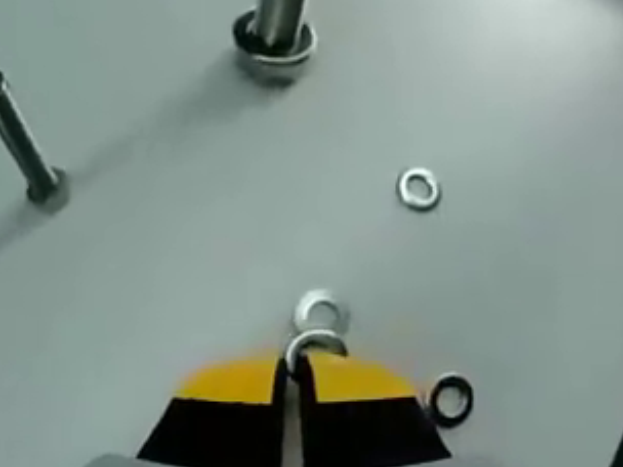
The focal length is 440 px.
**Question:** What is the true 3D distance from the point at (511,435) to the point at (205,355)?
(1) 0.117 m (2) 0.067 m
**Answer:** 1

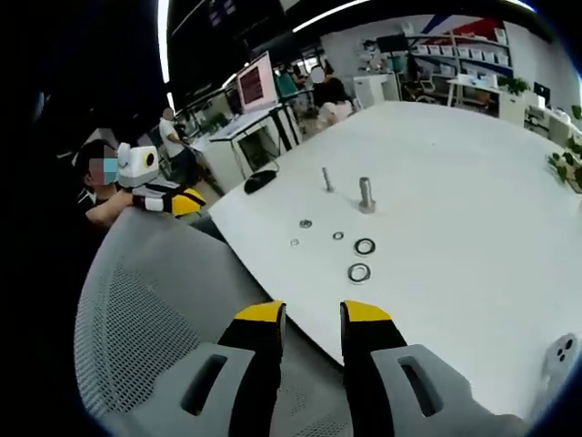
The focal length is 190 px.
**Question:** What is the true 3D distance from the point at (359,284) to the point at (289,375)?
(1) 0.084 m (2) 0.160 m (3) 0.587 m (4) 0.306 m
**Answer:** 2

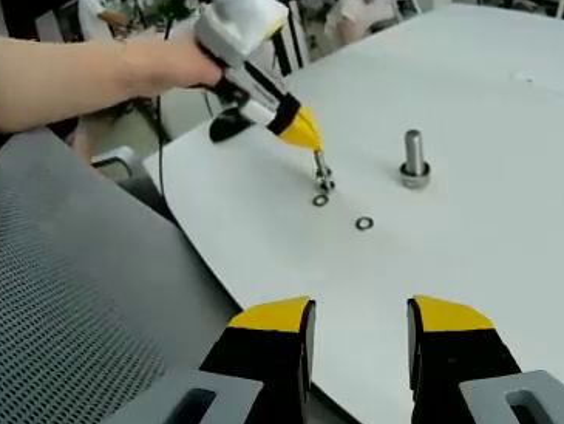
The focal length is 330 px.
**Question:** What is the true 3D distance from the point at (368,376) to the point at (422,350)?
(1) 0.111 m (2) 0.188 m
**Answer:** 2

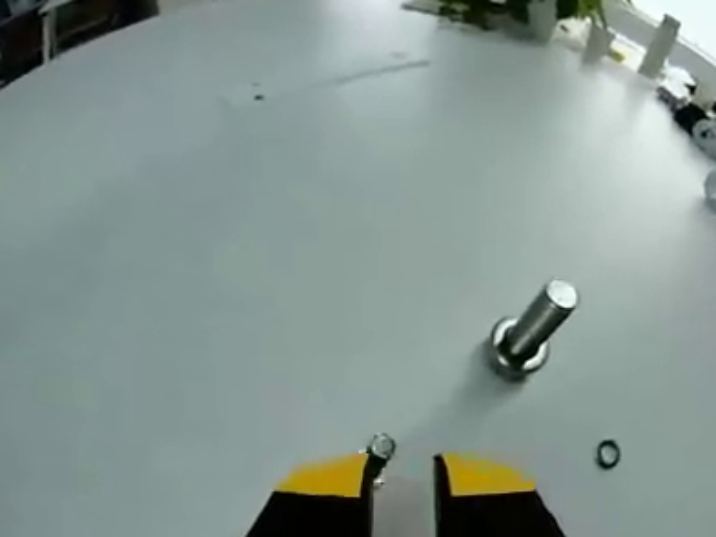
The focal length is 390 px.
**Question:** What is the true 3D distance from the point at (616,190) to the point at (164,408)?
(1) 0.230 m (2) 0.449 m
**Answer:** 2

